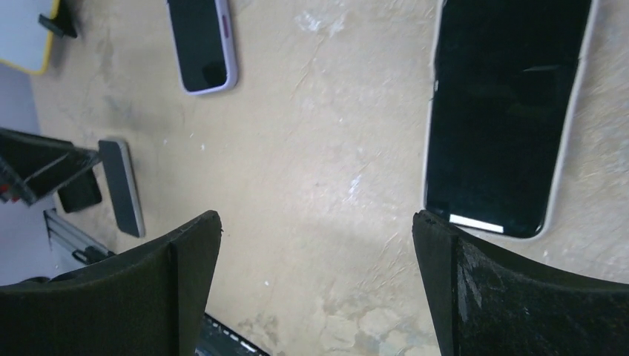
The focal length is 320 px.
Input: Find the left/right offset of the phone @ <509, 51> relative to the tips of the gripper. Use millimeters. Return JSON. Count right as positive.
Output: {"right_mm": 108}
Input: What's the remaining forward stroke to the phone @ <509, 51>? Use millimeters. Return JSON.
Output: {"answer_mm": 87}
